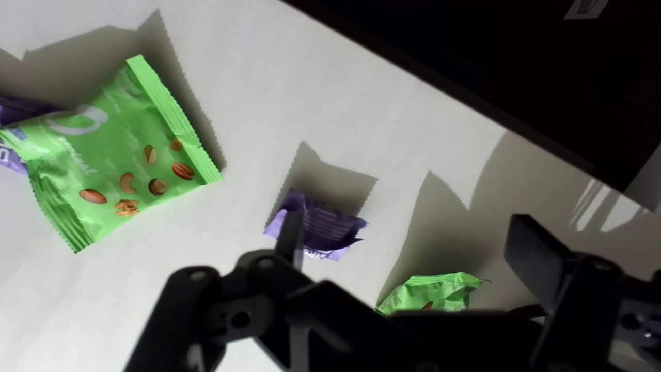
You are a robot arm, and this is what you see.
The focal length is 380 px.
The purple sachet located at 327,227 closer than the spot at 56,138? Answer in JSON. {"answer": false}
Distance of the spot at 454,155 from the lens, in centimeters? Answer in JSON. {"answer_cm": 29.3}
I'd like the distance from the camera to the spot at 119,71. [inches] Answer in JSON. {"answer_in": 8.9}
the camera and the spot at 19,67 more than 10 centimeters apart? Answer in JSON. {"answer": true}
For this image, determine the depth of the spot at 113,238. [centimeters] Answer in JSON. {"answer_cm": 26.7}
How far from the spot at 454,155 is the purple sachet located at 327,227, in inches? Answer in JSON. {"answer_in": 4.4}
